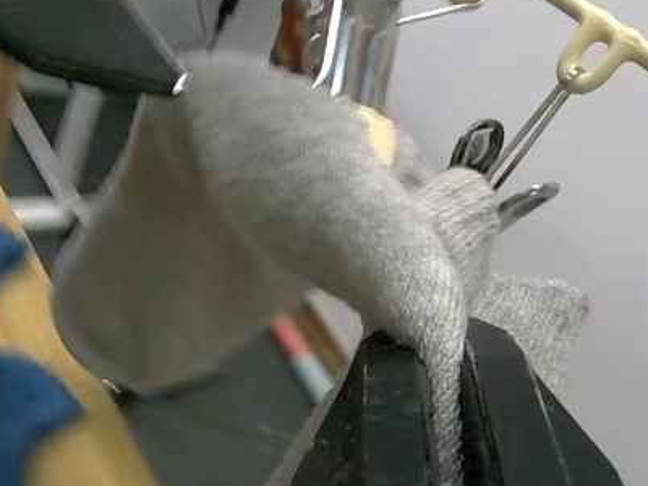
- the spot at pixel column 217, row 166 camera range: 11.7 cm
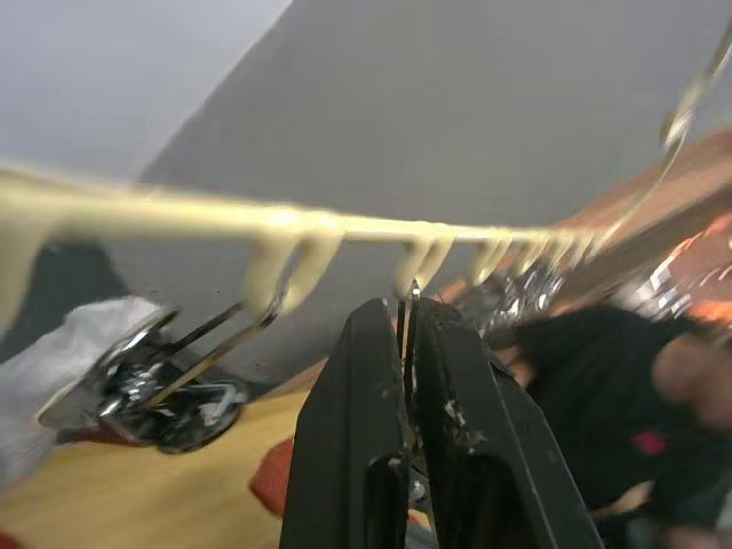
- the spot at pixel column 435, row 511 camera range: 6.6 cm
